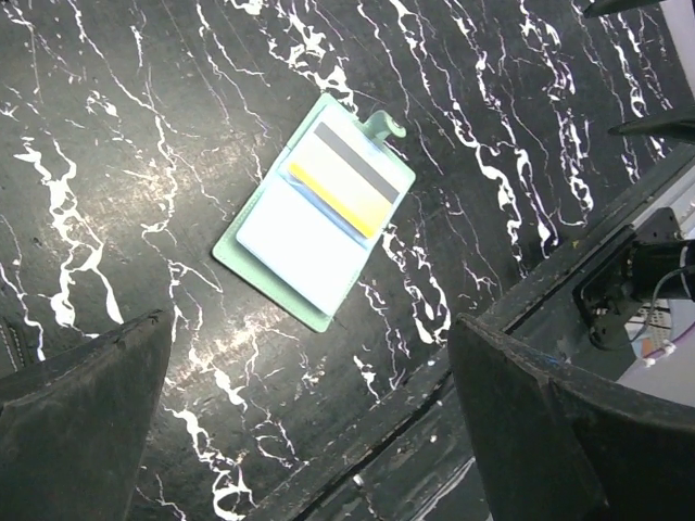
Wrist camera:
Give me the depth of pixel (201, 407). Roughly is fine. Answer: 31 centimetres
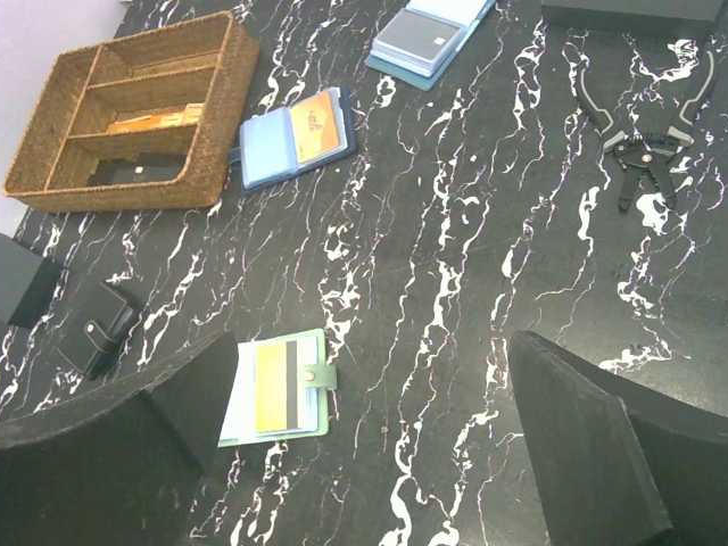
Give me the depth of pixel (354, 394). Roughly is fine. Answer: 47 centimetres
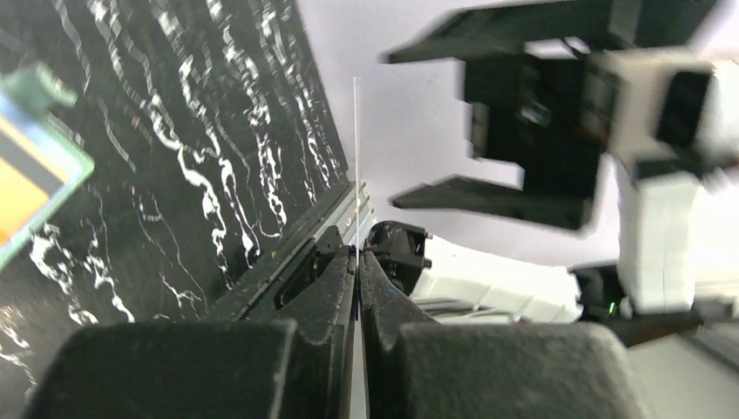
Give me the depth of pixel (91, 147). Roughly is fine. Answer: 25 centimetres
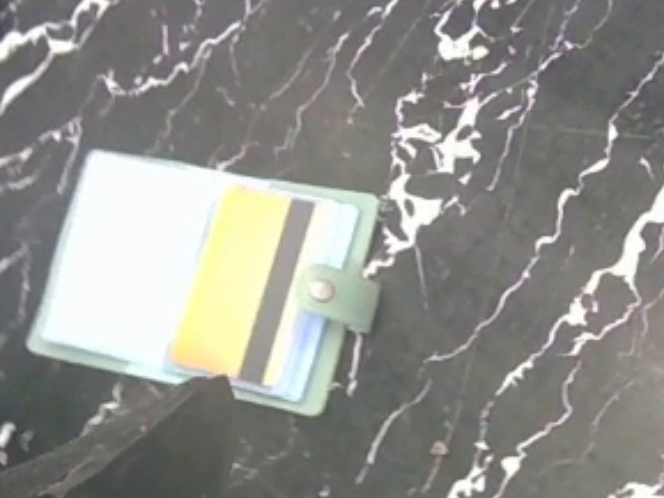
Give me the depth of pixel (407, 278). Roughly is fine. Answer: 45 centimetres
